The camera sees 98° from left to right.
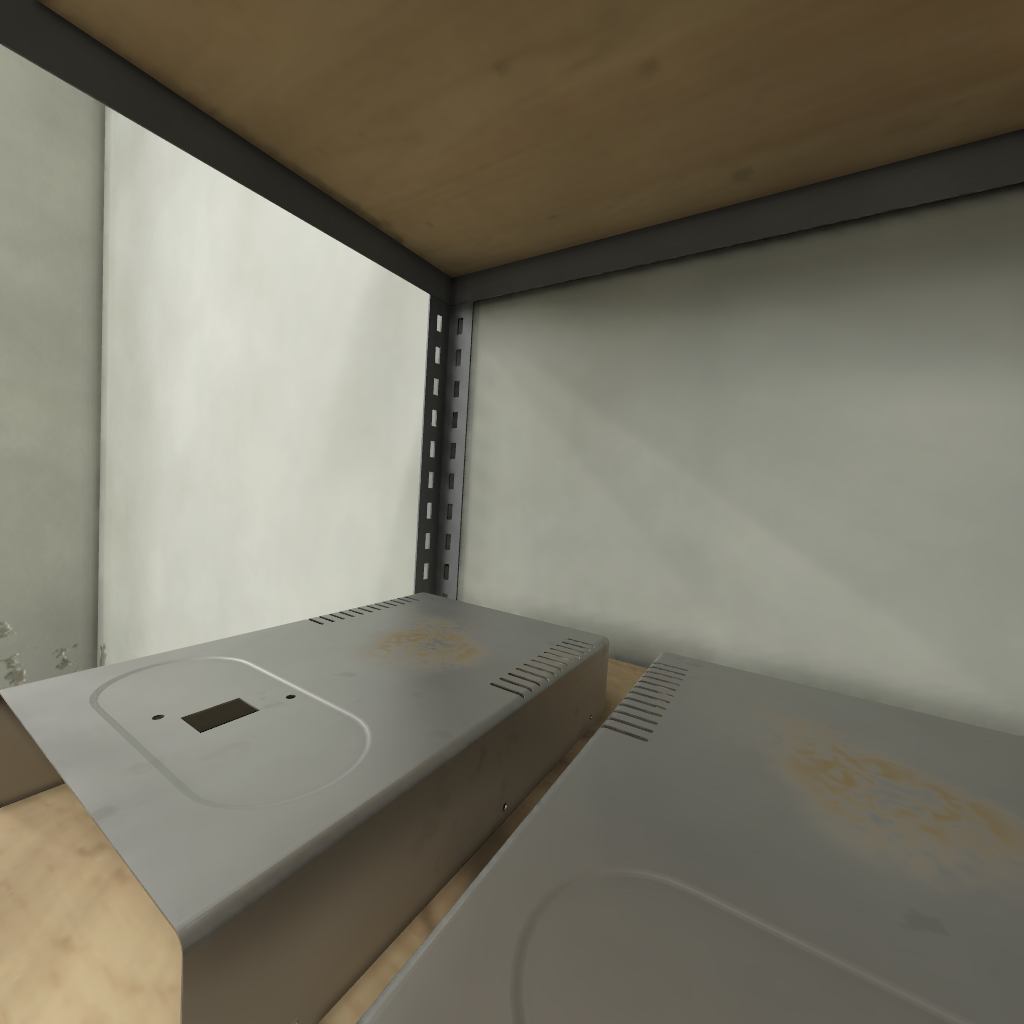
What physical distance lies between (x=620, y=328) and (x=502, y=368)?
0.464 ft

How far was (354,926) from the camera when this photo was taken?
0.460 feet

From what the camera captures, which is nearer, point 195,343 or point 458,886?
point 458,886

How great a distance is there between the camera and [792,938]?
108 mm

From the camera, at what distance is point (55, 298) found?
1145 mm

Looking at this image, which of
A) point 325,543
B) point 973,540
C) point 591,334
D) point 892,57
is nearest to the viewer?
point 892,57

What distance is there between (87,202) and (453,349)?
1.382 meters

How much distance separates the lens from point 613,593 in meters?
0.446

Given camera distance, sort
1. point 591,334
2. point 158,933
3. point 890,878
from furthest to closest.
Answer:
1. point 591,334
2. point 158,933
3. point 890,878

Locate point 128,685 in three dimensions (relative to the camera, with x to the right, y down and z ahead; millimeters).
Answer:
(-184, 83, 212)

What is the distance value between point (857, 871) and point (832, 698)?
14.0cm

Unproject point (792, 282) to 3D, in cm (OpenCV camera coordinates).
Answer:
(22.9, -18.7, 36.2)

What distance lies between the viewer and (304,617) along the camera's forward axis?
28.71 inches

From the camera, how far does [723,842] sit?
0.448ft

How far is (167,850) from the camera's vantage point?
121mm

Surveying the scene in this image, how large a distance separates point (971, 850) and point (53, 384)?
1738 millimetres

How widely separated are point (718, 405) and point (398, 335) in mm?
426

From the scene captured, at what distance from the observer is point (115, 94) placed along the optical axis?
276 mm

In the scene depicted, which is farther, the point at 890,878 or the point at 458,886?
the point at 458,886

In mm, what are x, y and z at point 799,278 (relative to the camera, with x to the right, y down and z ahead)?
(233, -189, 359)

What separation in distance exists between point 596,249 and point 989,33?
0.885 feet

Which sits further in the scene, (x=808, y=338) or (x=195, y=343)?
(x=195, y=343)

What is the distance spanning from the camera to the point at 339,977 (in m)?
0.137
